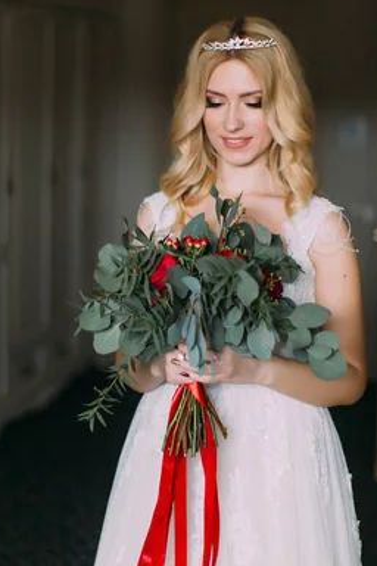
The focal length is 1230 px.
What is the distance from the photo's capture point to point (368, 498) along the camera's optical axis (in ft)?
16.6

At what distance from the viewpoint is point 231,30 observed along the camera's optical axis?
2.55 meters

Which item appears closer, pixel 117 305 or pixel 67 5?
pixel 117 305

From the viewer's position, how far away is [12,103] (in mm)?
5695

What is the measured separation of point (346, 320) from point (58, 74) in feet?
13.7

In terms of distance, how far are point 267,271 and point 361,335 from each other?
312 mm

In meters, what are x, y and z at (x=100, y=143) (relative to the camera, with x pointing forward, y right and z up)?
(7.31, -0.52, 0.83)

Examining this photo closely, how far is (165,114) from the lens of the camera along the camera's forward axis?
7.35m

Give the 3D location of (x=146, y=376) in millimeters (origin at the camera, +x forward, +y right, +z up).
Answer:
(2493, -84, -188)

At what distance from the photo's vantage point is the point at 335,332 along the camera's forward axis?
96.4 inches

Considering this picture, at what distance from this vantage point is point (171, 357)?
2387 mm

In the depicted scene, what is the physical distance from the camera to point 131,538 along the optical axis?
258 centimetres

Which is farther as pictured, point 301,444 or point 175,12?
point 175,12

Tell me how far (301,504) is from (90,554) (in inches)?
81.4

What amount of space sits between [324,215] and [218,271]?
0.40 metres

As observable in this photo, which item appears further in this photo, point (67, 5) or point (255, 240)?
point (67, 5)

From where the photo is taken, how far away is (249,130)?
2.53 meters

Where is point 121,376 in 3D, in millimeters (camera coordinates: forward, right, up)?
(2410, -130, -182)

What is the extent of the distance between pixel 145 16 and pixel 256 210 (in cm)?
484

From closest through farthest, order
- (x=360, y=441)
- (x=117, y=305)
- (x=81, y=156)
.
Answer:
(x=117, y=305) → (x=360, y=441) → (x=81, y=156)

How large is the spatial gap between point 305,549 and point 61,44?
4.34 meters

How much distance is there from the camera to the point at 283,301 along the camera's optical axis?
2.41 metres

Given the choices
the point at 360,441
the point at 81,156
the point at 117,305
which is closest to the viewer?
the point at 117,305
